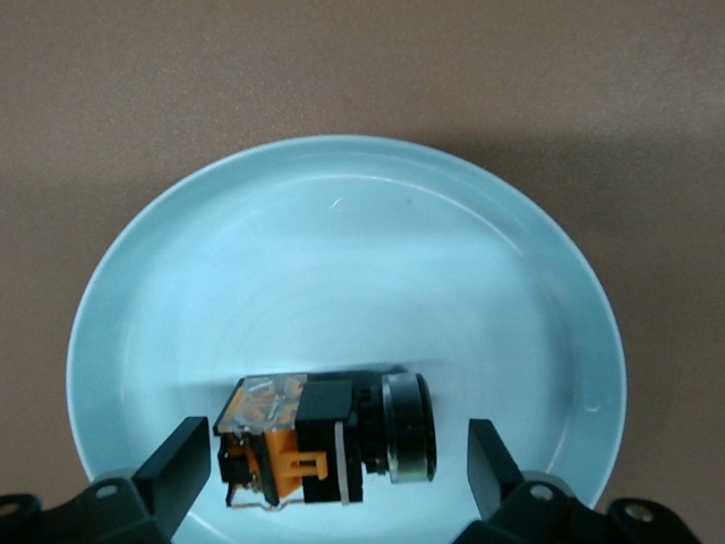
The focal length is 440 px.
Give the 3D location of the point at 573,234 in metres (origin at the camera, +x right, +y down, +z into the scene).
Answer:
(0.071, -0.015, 0.151)

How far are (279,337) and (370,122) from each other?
79 mm

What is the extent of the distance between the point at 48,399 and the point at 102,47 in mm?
130

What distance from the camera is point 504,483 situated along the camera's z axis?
0.378 feet

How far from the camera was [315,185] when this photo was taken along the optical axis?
0.459ft

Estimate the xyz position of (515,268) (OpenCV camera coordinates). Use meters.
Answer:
(0.050, -0.003, 0.146)

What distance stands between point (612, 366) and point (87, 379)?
0.572ft

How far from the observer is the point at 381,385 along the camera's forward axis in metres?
0.149

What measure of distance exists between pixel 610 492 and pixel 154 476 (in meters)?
0.170

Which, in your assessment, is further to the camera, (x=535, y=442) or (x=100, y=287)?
(x=535, y=442)

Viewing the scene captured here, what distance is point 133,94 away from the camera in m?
0.140

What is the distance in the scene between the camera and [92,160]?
146 millimetres

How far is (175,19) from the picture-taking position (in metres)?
0.135

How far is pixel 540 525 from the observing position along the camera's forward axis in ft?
0.303

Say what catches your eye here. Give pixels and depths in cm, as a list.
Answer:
- pale blue plate (341, 227): 14.5 cm
- orange switch (323, 448): 13.1 cm

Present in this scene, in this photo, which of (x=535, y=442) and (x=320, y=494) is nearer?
(x=320, y=494)

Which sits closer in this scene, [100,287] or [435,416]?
[100,287]

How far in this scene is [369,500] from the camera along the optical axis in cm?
17.3
